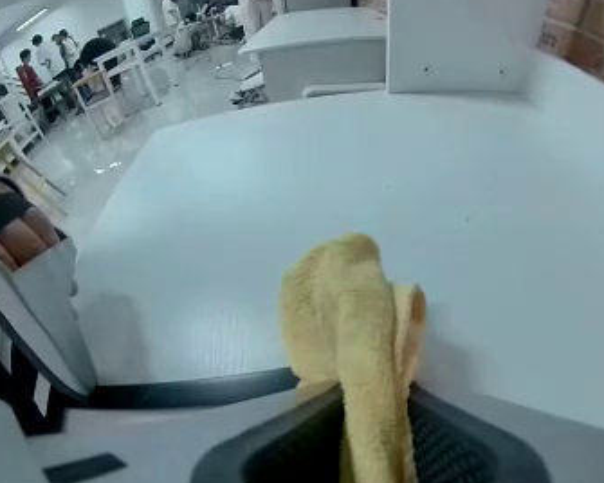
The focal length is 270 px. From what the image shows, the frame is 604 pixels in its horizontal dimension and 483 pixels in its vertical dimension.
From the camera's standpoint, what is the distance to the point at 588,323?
0.339 feet

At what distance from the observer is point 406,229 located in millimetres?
183

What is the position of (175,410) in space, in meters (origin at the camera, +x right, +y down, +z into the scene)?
(-0.072, 0.088, 0.134)

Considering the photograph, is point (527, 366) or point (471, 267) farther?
point (471, 267)

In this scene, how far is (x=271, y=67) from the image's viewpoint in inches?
33.18

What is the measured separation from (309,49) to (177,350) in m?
0.931

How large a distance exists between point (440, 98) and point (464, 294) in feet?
1.045

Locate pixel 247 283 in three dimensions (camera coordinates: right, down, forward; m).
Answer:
(-0.036, 0.027, 0.182)

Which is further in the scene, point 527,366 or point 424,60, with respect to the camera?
point 424,60

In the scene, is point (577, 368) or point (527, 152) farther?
point (527, 152)

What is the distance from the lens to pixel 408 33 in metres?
0.290

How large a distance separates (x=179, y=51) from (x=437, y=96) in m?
5.314

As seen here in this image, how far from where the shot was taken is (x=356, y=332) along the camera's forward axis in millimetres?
98

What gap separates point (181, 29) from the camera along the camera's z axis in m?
3.843

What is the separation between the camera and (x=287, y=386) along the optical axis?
0.128 metres

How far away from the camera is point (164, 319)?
0.585 feet

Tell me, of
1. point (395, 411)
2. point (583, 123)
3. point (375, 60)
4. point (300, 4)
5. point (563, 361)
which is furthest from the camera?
point (300, 4)

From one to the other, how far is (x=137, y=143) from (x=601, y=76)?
322.5 centimetres

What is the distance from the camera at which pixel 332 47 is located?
2.555 feet

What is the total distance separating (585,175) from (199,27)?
540.3 centimetres

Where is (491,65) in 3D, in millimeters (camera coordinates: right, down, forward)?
(266, -273, 300)

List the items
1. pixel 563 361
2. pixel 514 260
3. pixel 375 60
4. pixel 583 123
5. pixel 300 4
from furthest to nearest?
pixel 300 4, pixel 375 60, pixel 583 123, pixel 514 260, pixel 563 361

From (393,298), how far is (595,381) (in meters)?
0.135
